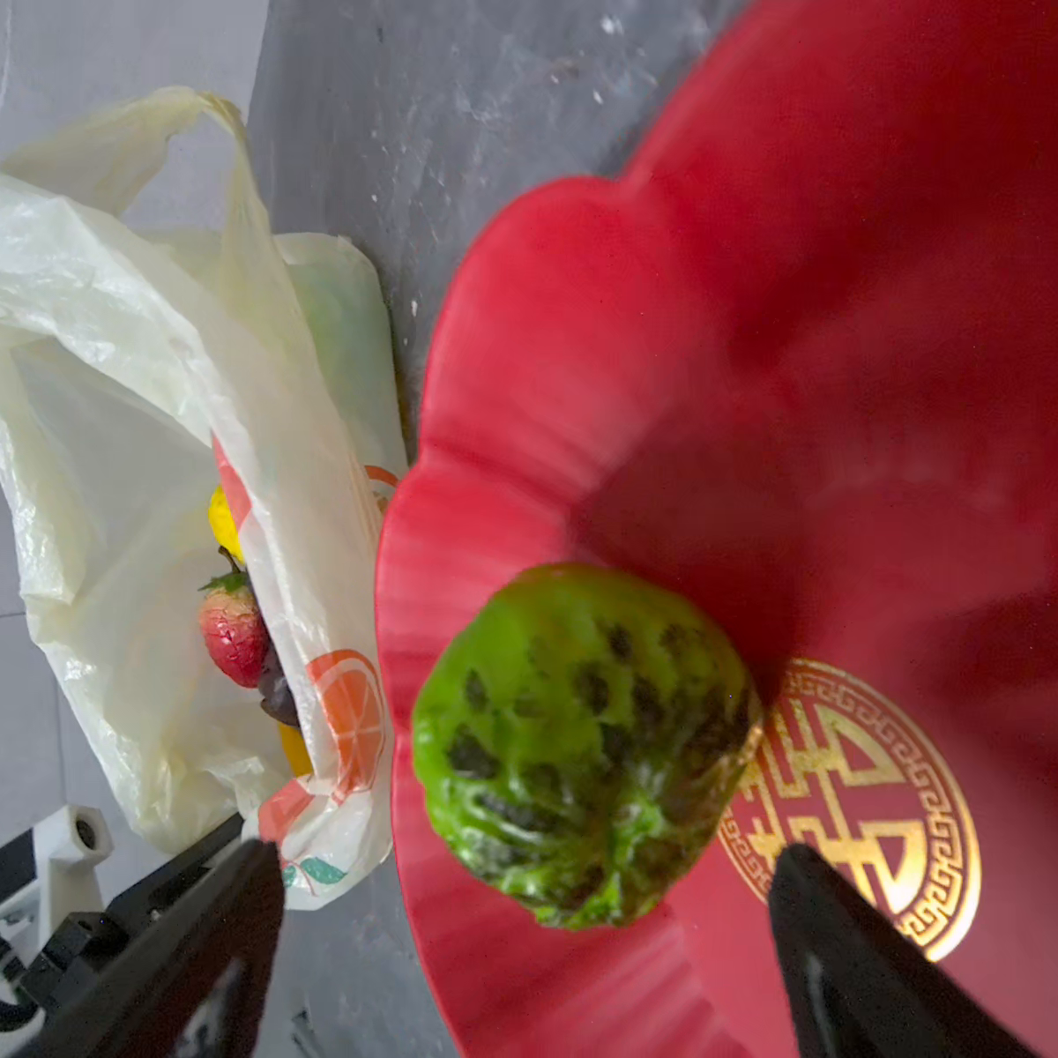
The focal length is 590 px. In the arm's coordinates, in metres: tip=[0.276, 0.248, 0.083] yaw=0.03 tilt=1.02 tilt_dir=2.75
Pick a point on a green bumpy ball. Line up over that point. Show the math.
Green bumpy ball: pixel (591, 714)
Going straight down, the gripper lands at: (628, 817)
Error right in the picture ≈ -0.003 m
Error up in the picture ≈ 0.019 m
Picture right, in the arm's axes = (cos(yaw), sin(yaw)) = (cos(0.03), sin(0.03)) = (1.000, 0.030)
Picture up, in the arm's axes = (-sin(yaw), cos(yaw)) = (-0.030, 1.000)
Move = error right × picture right + error up × picture up = -0.003 × (1.000, 0.030) + 0.019 × (-0.030, 1.000) = (-0.004, 0.019) m
Goal = tip + move = (0.276, 0.248) + (-0.004, 0.019) = (0.272, 0.267) m
Distance to move = √((-0.004)² + 0.019²) = 0.019 m
Lined up to begin with (within 0.02 m)? 0.019 < 0.02, so yes
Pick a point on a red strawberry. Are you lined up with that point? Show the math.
Red strawberry: pixel (232, 626)
Going straight down, the gripper lands at: (628, 817)
Error right in the picture ≈ -0.330 m
Error up in the picture ≈ -0.036 m, ignoring height (the point only appears above the landing spot because of the viewpoint)
Picture right, in the arm's axes = (cos(yaw), sin(yaw)) = (cos(0.03), sin(0.03)) = (1.000, 0.030)
Picture up, in the arm's axes = (-sin(yaw), cos(yaw)) = (-0.030, 1.000)
Move = error right × picture right + error up × picture up = -0.330 × (1.000, 0.030) + (-0.036) × (-0.030, 1.000) = (-0.329, -0.046) m
Goal = tip + move = (0.276, 0.248) + (-0.329, -0.046) = (-0.053, 0.202) m
Distance to move = √((-0.329)² + (-0.046)²) = 0.332 m
Lined up (within 0.02 m)? 0.332 ≥ 0.02, so no
